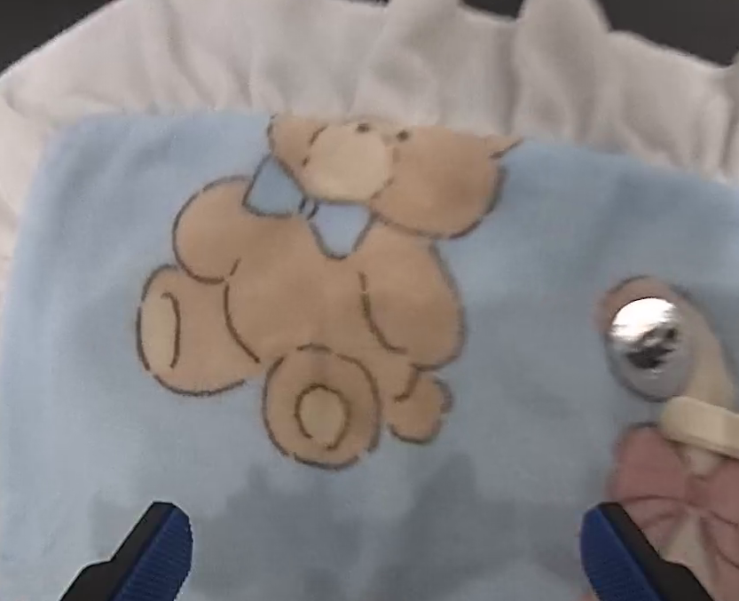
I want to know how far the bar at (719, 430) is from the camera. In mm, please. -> 178 mm
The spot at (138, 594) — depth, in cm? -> 8.3 cm
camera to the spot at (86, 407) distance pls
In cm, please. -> 16.9 cm
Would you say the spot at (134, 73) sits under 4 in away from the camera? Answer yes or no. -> no
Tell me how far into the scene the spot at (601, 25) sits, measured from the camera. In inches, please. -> 7.8 in
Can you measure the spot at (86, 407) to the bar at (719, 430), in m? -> 0.237 m
